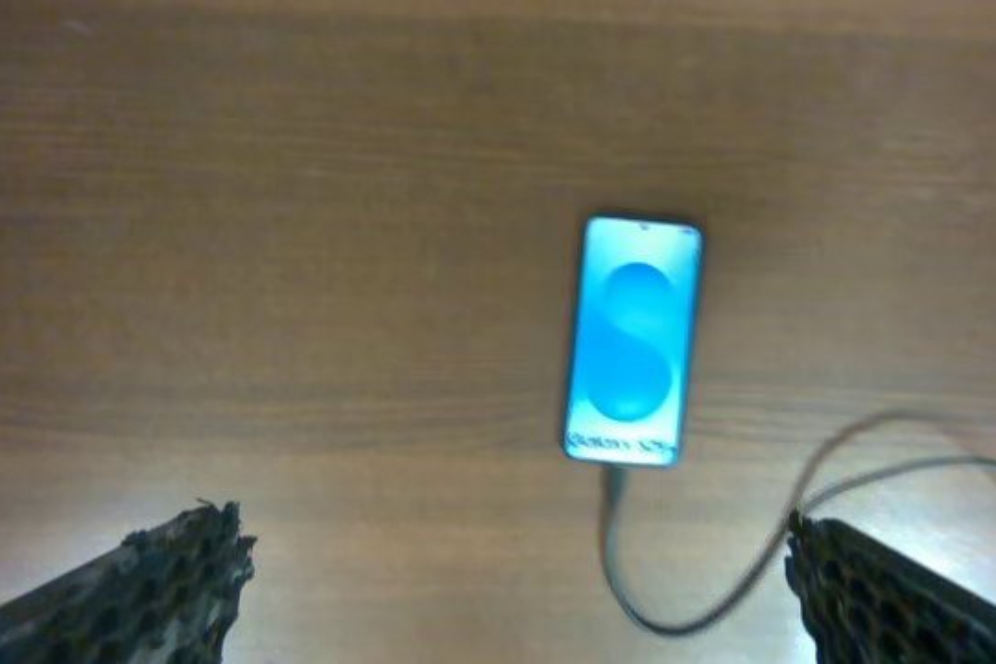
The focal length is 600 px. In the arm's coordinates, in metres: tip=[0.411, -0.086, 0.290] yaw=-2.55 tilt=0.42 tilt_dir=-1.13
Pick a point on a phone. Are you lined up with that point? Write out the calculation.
Phone: at (642, 251)
Going straight down, the gripper lands at: (498, 367)
Error right in the image ≈ 0.091 m
Error up in the image ≈ 0.075 m
Image right, in the arm's axes = (cos(yaw), sin(yaw)) = (cos(-2.55), sin(-2.55)) = (-0.830, -0.558)
Image up, in the arm's axes = (-sin(yaw), cos(yaw)) = (0.558, -0.830)
Move = error right * image right + error up * image up = 0.091 * (-0.830, -0.558) + 0.075 * (0.558, -0.830) = (-0.034, -0.113) m
New position = tip + move = (0.411, -0.086) + (-0.034, -0.113) = (0.377, -0.199) m
Distance to move = sqrt((-0.034)^2 + (-0.113)^2) = 0.118 m
Lined up (within 0.02 m)? 0.118 >= 0.02, so no
